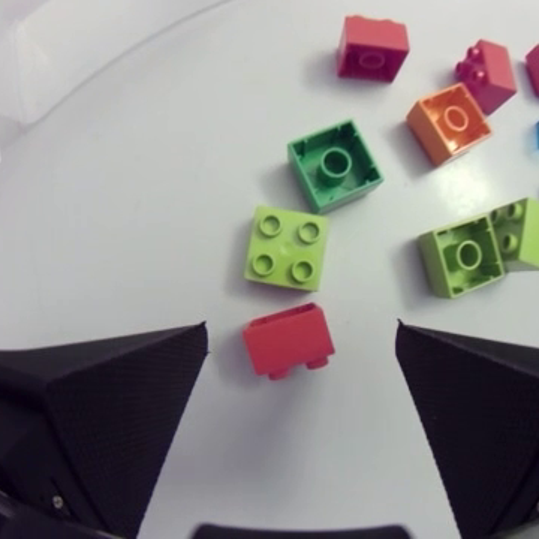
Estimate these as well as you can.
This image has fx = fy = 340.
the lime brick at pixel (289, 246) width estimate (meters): 0.031
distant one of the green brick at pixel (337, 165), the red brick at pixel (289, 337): green brick
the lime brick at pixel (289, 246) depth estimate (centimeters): 14.0
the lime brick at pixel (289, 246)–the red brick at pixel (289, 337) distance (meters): 0.038
